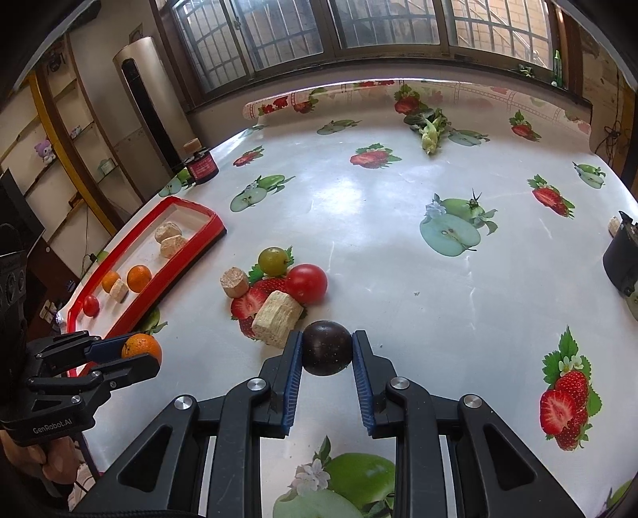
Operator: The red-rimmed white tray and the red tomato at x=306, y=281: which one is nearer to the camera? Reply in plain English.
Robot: The red tomato, I think.
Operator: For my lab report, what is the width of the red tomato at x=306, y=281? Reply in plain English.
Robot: 3.1 cm, roughly.
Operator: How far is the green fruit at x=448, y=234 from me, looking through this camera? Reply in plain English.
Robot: Approximately 20.6 cm.
